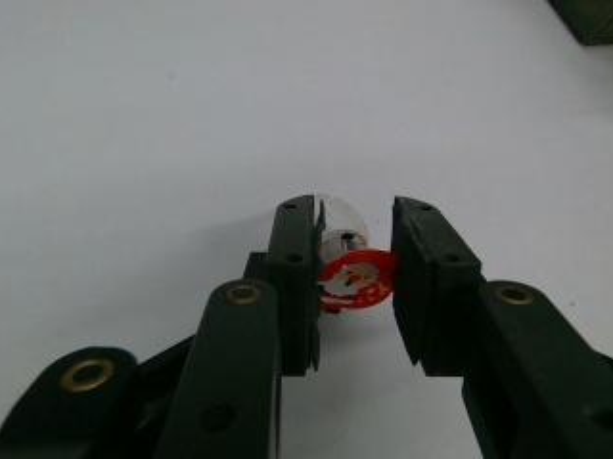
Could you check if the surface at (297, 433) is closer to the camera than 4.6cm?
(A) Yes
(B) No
B
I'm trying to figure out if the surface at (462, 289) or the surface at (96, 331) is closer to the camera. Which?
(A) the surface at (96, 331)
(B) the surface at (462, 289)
B
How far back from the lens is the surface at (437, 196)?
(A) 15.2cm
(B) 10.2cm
A
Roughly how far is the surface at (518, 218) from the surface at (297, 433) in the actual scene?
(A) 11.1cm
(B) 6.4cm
A
